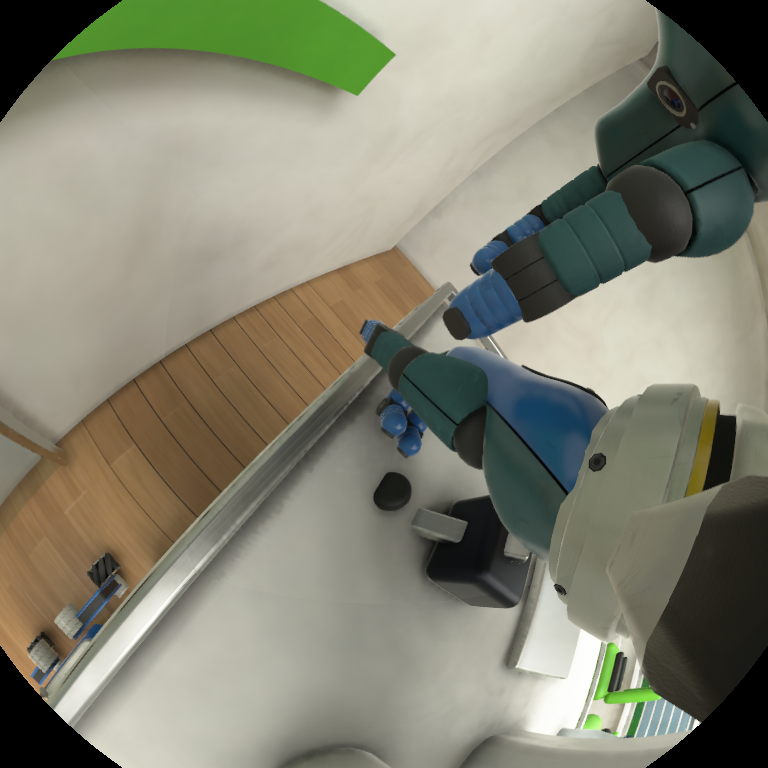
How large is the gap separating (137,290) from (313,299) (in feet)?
3.357

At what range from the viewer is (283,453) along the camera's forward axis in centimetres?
12.6

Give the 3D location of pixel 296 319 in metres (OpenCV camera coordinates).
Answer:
(-0.434, -0.320, 1.318)

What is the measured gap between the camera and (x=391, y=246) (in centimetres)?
216.5

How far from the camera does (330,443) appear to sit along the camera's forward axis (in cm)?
16.3

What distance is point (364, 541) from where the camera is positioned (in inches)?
5.78

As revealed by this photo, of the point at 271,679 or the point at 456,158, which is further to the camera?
the point at 456,158

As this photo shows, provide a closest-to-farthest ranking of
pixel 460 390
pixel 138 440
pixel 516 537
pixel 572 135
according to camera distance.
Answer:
pixel 516 537 < pixel 460 390 < pixel 138 440 < pixel 572 135

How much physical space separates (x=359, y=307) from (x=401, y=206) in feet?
2.207

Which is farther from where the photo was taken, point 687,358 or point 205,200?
point 687,358

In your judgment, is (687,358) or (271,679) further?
(687,358)

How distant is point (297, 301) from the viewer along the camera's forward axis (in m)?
1.367

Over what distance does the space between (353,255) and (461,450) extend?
5.963 feet

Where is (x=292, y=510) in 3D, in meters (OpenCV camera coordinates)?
(-0.048, 0.066, 0.130)

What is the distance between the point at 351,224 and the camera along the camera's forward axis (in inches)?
47.03

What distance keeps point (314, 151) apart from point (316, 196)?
0.228 metres

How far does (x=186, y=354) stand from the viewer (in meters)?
0.901

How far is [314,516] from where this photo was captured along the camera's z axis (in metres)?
0.136

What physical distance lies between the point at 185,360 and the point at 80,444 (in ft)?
1.745

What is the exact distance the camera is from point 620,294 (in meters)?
1.610

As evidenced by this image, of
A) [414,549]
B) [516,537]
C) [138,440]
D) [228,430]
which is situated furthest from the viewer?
[228,430]

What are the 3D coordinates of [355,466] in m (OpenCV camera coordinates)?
(-0.017, 0.050, 0.166)

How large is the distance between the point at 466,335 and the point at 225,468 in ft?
3.349
